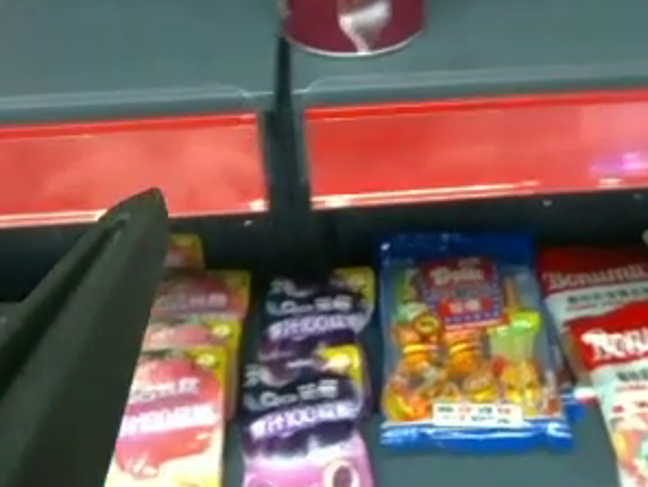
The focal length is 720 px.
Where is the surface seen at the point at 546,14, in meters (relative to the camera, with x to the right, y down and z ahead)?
(0.100, -0.103, 0.316)

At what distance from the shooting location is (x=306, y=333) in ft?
2.277

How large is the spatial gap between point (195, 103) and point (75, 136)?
0.158ft

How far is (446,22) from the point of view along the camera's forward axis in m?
0.316

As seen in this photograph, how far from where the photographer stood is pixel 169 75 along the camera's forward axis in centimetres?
30.6

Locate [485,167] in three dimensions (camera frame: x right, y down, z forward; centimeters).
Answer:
(6.5, -3.1, 28.6)

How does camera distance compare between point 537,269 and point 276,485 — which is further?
point 537,269

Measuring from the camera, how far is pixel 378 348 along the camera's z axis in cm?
68.2

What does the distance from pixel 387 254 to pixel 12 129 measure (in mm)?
471

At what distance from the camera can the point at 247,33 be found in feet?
1.069

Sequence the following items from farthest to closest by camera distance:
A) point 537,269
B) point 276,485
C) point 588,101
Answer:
1. point 537,269
2. point 276,485
3. point 588,101

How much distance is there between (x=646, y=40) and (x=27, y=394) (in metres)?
0.288

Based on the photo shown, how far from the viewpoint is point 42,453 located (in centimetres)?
8.1

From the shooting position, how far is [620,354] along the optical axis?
0.621 metres

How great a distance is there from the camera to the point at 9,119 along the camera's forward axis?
11.62 inches

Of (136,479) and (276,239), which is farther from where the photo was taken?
(276,239)

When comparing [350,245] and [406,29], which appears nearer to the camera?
[406,29]

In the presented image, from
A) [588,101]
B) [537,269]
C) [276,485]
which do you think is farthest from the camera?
[537,269]

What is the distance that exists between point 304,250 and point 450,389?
0.733ft

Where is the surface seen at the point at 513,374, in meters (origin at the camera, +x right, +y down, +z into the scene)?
(0.169, 0.117, 0.626)

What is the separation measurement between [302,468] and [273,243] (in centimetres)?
24.4

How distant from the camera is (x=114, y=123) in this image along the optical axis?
11.46 inches

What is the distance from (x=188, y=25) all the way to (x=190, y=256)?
17.85 inches
